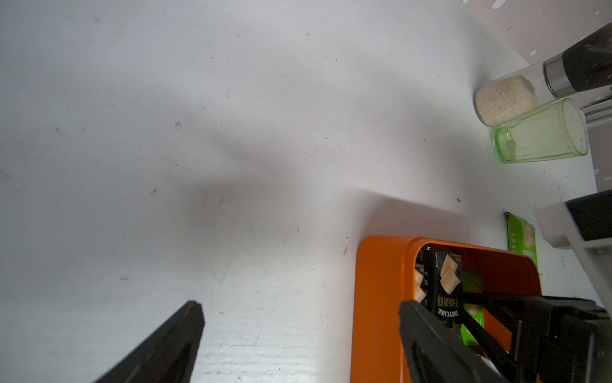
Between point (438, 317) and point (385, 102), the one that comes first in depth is point (438, 317).
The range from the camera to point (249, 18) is 7.8 inches.
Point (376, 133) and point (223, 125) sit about 6.4 inches from each other.
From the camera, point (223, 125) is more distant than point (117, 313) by 1.7 inches.
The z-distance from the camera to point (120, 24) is 6.1 inches.
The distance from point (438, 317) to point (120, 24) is 13.2 inches.
